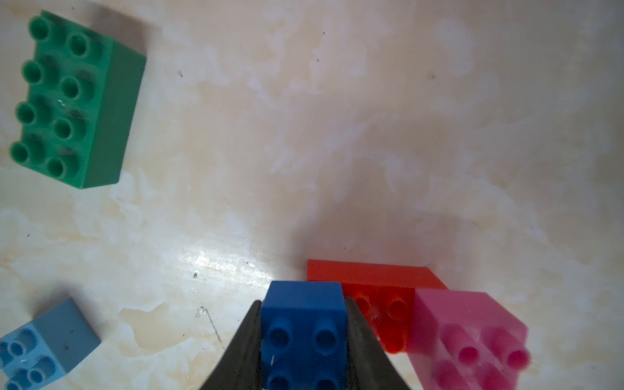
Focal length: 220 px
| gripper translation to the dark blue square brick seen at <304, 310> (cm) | 0.1 to the left, then 2.1 up, then 1.4 back |
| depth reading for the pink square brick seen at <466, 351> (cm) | 7.2 |
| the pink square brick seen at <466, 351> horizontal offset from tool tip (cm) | 5.3 to the right |
